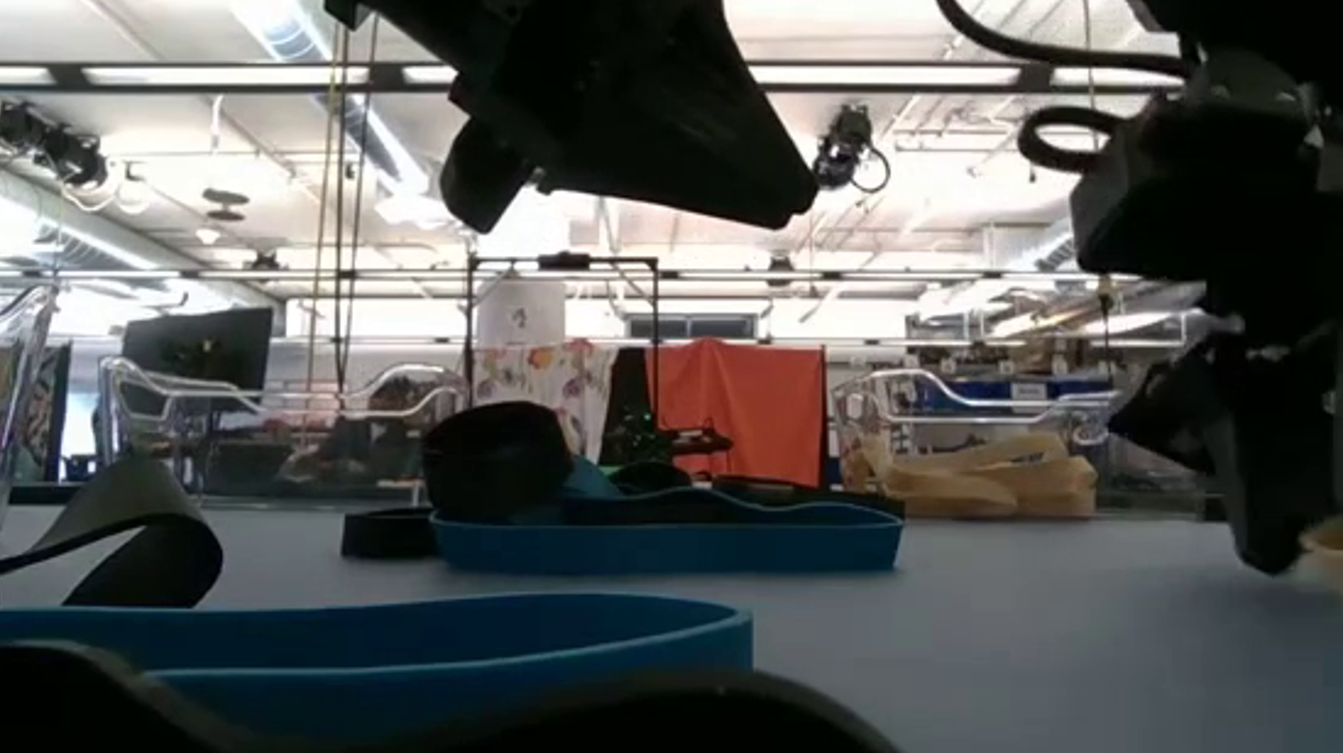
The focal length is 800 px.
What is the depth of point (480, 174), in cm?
27.0
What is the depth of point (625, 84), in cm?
19.5
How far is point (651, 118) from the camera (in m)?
0.208
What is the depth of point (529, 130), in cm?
24.6
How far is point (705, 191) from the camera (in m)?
0.245
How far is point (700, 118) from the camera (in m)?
0.214
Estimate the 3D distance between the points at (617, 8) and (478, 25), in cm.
3.7
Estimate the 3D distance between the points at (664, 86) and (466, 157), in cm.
8.9
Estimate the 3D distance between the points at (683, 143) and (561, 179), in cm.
4.7
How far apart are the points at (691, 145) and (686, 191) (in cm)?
2.7
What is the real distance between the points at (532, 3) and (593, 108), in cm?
2.9
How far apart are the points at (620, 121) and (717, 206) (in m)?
0.050
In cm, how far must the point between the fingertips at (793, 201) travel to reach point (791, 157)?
1.7
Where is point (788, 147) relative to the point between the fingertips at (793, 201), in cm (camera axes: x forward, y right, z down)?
-1.4, -0.4, -1.3
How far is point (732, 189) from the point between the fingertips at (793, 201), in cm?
1.9
